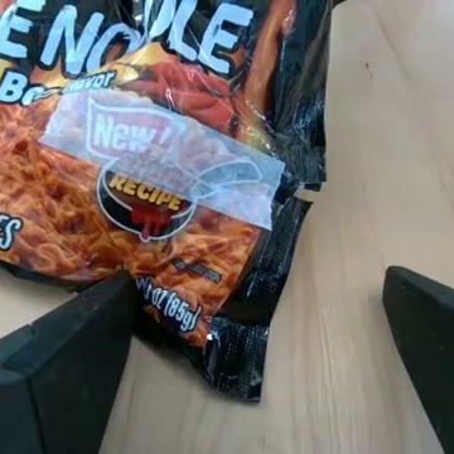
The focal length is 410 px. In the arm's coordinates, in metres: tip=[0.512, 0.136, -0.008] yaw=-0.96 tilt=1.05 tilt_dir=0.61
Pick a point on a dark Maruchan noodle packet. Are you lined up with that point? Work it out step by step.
Dark Maruchan noodle packet: pixel (97, 144)
Going straight down, the gripper lands at: (257, 298)
Error right in the picture ≈ -0.038 m
Error up in the picture ≈ 0.021 m
Picture right, in the arm's axes = (cos(yaw), sin(yaw)) = (cos(-0.96), sin(-0.96)) = (0.574, -0.819)
Picture up, in the arm's axes = (-sin(yaw), cos(yaw)) = (0.819, 0.574)
Move = error right · picture right + error up · picture up = -0.038 · (0.574, -0.819) + 0.021 · (0.819, 0.574) = (-0.005, 0.043) m
Goal = tip + move = (0.512, 0.136) + (-0.005, 0.043) = (0.507, 0.179) m
Length of the move = √((-0.005)² + 0.043²) = 0.043 m
Lined up (within 0.02 m)? 0.043 ≥ 0.02, so no
